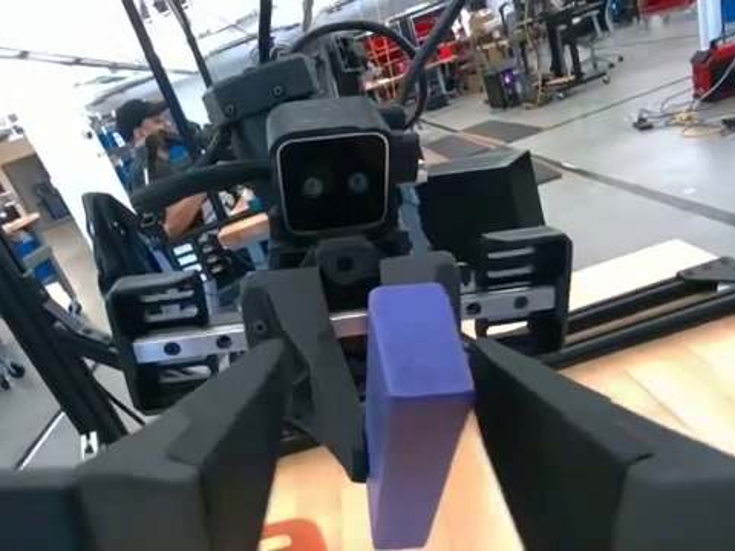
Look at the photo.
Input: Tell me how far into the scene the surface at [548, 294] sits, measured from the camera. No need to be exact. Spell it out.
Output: twenty-three centimetres
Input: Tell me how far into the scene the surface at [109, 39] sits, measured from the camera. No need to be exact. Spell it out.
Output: four hundred twenty-seven centimetres
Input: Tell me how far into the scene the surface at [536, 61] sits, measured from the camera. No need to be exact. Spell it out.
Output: five hundred fifty-nine centimetres
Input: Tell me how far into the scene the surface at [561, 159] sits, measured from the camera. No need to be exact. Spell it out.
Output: three hundred ninety-five centimetres
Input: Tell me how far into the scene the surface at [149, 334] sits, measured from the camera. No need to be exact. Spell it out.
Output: twenty-one centimetres
